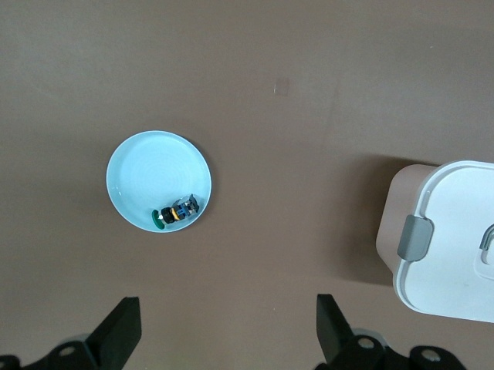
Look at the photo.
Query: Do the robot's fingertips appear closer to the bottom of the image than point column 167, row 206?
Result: Yes.
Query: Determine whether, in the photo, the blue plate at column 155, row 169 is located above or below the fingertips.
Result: The blue plate at column 155, row 169 appears above the fingertips in the photo.
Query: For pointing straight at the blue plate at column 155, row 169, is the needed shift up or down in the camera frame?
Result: Go up.
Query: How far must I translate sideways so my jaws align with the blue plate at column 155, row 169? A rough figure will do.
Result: 160 mm to the left, approximately.
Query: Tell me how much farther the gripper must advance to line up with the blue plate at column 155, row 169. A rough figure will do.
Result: About 382 mm along the axis.
